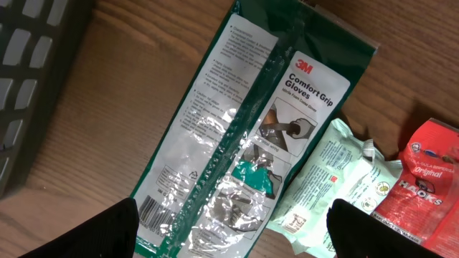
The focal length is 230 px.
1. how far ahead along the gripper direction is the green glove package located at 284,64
Around 145mm to go.
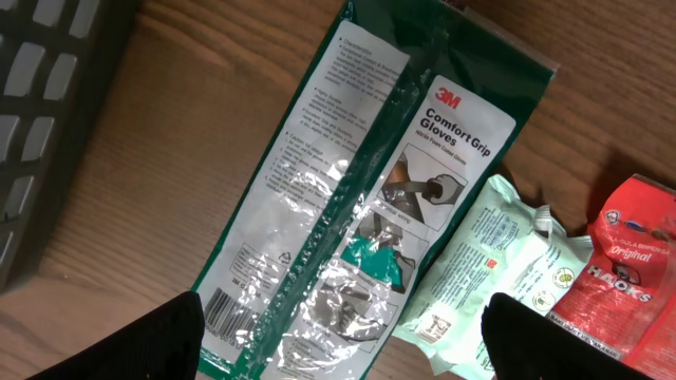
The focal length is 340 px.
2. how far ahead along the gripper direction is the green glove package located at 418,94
Around 145mm to go.
